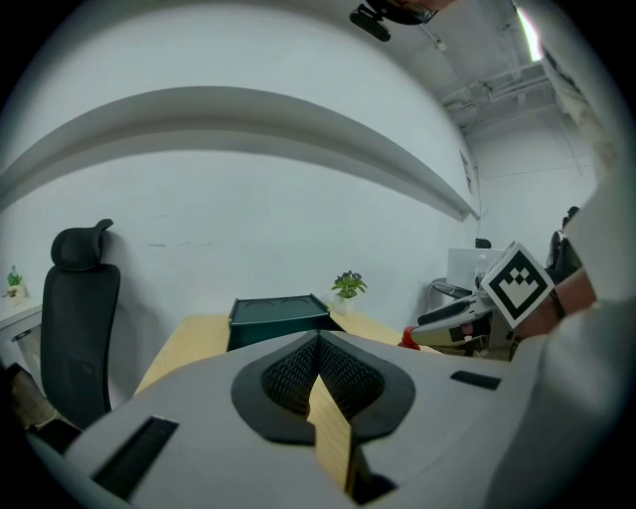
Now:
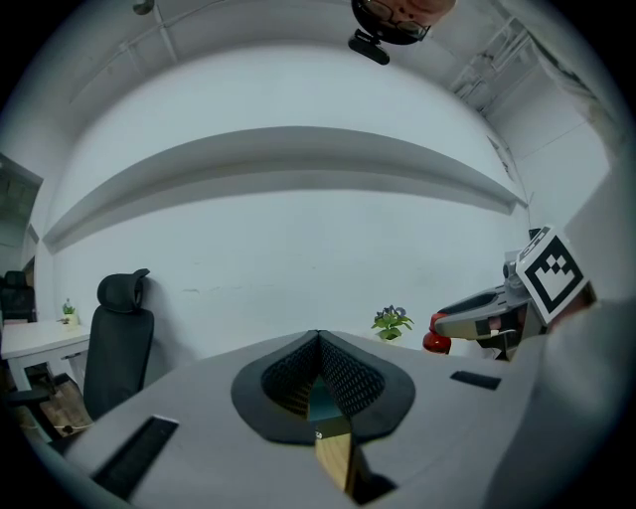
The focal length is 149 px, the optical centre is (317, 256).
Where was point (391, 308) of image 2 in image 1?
[349, 273]
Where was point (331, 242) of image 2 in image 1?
[304, 211]
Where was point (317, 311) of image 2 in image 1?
[285, 273]
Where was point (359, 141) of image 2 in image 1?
[345, 127]
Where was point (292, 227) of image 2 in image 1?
[270, 191]
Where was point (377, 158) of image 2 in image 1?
[356, 145]
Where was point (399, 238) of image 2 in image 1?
[362, 219]
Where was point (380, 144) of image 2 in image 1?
[363, 134]
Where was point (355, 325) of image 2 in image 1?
[317, 288]
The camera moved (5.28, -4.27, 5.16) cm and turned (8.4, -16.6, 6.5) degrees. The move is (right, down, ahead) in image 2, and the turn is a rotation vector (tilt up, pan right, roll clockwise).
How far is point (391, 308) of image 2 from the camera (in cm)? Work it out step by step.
Same point in image 1: (349, 273)
Lens distortion: too large to triangulate
Estimated depth ≈ 40.3 cm
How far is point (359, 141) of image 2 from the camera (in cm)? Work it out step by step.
Same point in image 1: (345, 127)
Lens distortion: too large to triangulate
Estimated depth ≈ 49.1 cm
